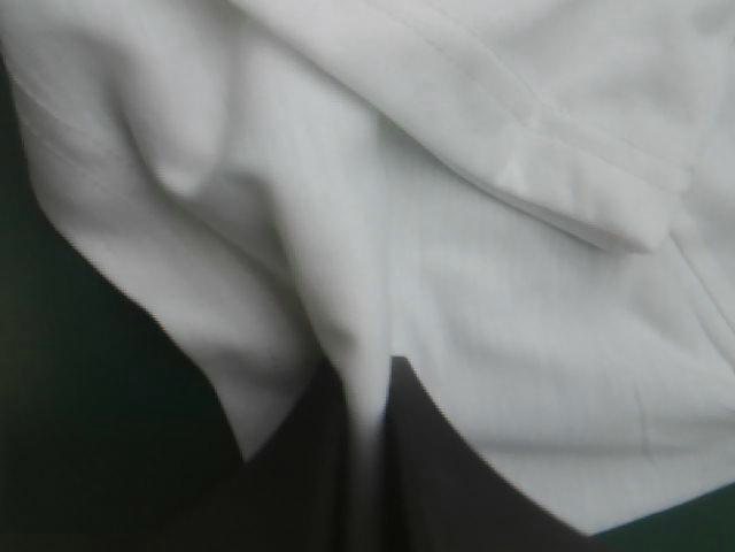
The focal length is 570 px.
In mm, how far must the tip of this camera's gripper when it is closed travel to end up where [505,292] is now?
38

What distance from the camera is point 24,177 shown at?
10.4 centimetres

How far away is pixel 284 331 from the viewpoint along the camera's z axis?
11.0 cm

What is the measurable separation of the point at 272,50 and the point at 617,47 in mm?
78

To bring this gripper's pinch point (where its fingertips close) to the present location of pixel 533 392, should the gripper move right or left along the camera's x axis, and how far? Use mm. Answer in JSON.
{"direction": "right", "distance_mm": 36}

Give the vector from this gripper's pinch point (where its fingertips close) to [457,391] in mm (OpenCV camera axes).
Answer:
(19, -1, 2)

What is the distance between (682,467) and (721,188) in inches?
2.73

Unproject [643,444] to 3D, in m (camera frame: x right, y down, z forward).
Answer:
(0.067, 0.047, 0.137)

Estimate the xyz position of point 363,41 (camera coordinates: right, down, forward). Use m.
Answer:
(0.000, -0.040, 0.110)

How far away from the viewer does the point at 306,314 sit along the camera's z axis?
0.366 feet

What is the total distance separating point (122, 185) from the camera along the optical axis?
0.104m

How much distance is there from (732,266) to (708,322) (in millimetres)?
16

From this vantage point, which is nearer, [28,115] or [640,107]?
[28,115]

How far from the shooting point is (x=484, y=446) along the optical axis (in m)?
0.126

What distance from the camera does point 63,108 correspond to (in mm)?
101

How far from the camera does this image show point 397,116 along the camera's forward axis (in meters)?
0.114

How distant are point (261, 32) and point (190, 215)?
3.7 cm

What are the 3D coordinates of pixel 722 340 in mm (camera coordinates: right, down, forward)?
(88, 23, 140)

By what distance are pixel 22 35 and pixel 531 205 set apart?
10.2 cm

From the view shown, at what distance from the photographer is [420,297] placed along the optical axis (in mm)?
121

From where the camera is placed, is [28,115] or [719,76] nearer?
[28,115]

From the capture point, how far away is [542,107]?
12.3 cm

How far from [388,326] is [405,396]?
0.064 ft
